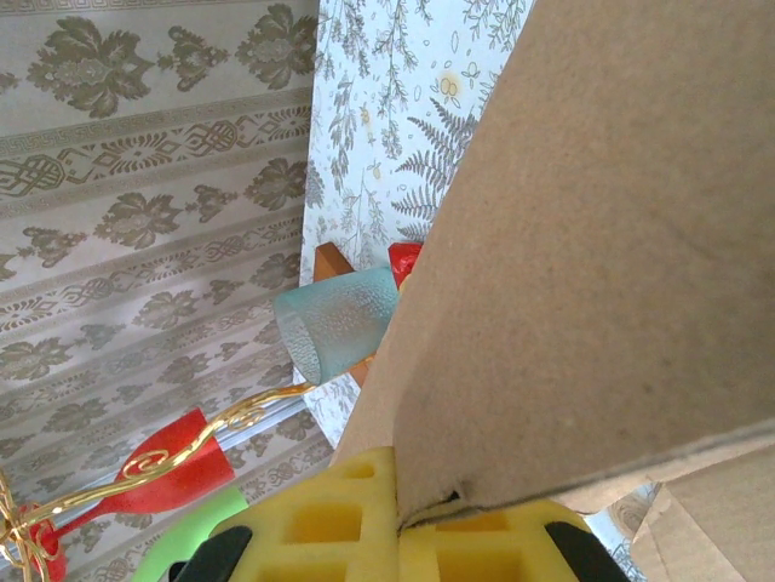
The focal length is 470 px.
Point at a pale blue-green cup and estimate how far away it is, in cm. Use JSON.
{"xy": [332, 320], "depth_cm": 34.2}
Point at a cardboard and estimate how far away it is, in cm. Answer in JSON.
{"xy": [579, 340], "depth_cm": 5.8}
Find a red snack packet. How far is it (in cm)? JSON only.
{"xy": [402, 254], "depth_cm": 35.3}
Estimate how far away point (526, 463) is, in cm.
6.0
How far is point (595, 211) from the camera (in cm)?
6.1
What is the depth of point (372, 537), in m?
0.06
